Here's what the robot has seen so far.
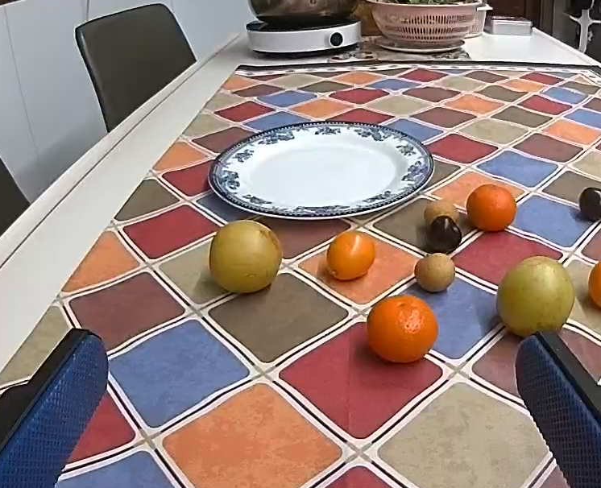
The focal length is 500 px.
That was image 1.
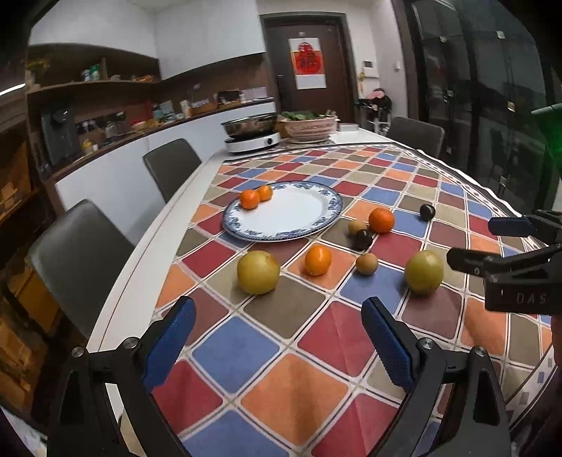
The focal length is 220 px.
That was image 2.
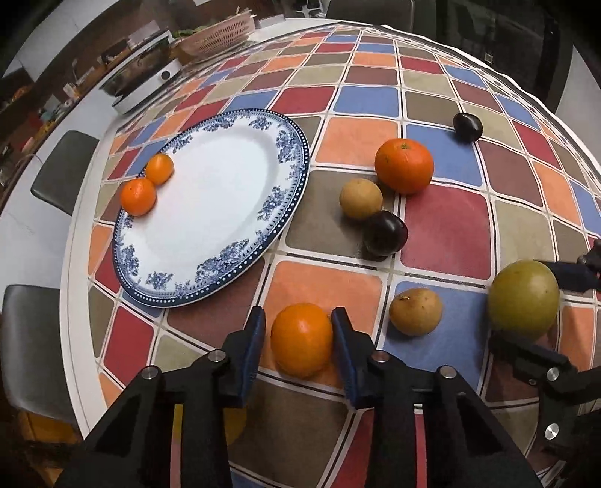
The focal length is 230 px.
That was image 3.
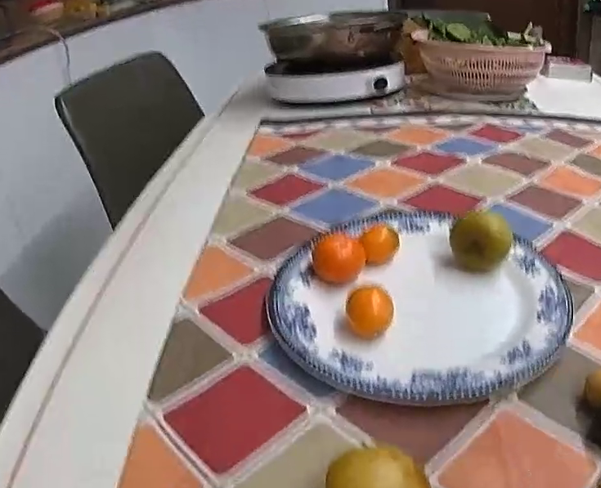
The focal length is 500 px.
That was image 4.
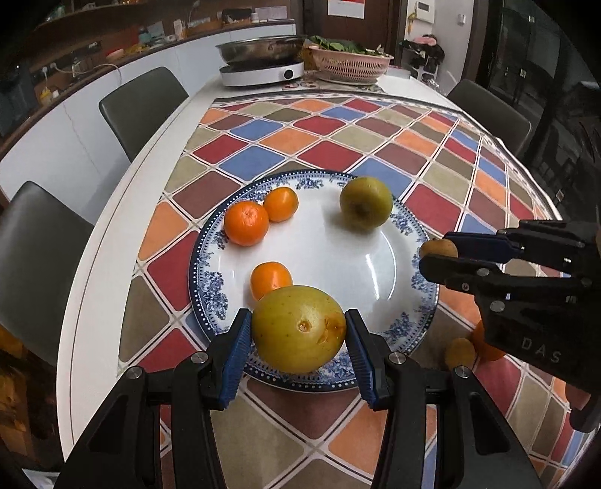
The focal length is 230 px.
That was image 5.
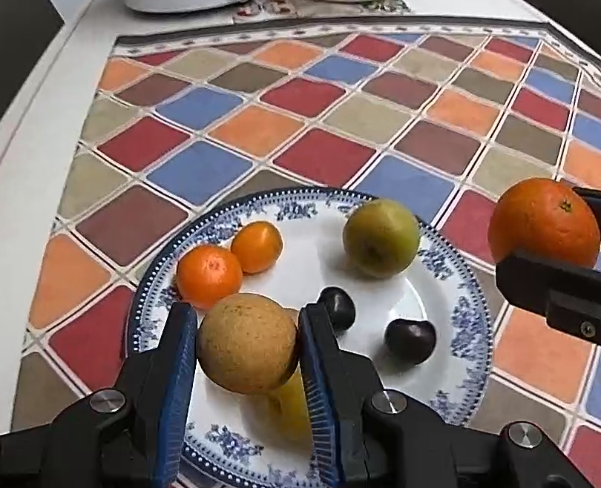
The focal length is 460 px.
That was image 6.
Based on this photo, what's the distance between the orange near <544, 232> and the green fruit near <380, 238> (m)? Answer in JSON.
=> {"result_m": 0.150}
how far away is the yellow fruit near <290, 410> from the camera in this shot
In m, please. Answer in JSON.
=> {"result_m": 0.200}
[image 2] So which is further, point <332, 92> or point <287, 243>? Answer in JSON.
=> {"result": "point <332, 92>"}
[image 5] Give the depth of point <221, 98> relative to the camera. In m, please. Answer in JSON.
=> {"result_m": 0.464}
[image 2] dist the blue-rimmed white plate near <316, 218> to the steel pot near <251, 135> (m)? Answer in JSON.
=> {"result_m": 0.640}
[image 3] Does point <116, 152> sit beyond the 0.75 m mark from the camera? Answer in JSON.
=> {"result": false}
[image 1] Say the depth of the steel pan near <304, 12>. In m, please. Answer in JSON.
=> {"result_m": 0.906}
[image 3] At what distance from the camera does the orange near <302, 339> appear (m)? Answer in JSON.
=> {"result_m": 0.099}
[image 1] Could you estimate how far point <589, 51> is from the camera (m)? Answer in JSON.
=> {"result_m": 0.933}
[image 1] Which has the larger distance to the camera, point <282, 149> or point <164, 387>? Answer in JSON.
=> {"result": "point <282, 149>"}
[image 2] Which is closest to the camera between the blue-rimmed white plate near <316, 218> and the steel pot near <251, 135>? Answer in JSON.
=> {"result": "blue-rimmed white plate"}
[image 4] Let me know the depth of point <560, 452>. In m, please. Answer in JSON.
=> {"result_m": 0.228}
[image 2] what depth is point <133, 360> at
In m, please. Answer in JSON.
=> {"result_m": 0.057}
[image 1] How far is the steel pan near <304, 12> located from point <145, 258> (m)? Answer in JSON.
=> {"result_m": 0.714}
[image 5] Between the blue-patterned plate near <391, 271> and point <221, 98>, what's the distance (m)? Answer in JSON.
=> {"result_m": 0.567}
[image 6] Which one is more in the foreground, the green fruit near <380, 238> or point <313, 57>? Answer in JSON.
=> {"result": "green fruit near <380, 238>"}
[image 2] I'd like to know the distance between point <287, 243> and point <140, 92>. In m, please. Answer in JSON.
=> {"result_m": 2.298}
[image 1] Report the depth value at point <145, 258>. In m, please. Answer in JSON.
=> {"result_m": 0.383}
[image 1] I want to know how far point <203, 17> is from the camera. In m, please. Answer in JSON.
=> {"result_m": 2.017}
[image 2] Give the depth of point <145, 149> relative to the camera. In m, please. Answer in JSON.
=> {"result_m": 1.089}
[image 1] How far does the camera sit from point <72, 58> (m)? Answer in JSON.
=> {"result_m": 1.261}
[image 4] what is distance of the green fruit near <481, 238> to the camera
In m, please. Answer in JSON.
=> {"result_m": 0.355}
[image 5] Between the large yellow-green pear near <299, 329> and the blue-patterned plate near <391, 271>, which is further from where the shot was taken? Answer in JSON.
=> {"result": "blue-patterned plate"}
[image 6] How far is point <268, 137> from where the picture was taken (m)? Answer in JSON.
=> {"result_m": 0.404}
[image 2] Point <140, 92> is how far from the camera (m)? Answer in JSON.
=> {"result_m": 1.438}
